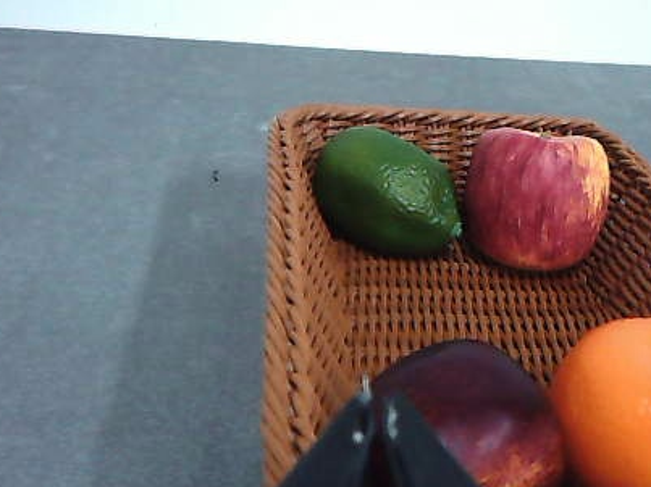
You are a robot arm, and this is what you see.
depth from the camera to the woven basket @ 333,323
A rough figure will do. 30 cm
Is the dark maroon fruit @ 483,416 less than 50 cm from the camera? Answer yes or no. yes
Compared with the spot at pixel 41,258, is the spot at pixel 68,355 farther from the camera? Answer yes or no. no
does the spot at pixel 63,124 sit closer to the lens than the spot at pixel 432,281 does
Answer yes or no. no
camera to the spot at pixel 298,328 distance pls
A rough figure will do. 24 cm
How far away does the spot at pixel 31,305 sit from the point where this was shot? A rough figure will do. 35 cm
